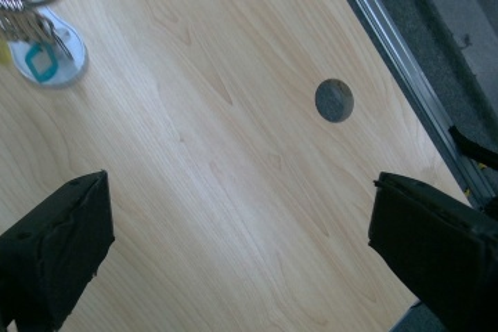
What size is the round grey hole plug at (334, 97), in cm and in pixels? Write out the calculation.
Actual size ≈ 4.9 cm
Edge pixels: (334, 79), (334, 122)
Size in pixels = 122 − 79 = 43 px
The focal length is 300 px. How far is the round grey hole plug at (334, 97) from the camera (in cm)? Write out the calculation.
Depth = focal length × actual size ÷ size in pixels = 300 × 4.9 ÷ 43 = 34.2 cm
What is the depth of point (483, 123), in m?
1.197
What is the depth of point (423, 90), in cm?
110.4
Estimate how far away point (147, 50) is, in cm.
28.6
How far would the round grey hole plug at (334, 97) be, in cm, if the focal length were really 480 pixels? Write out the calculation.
Depth = focal length × actual size ÷ size in pixels = 480 × 4.9 ÷ 43 = 54.7 cm
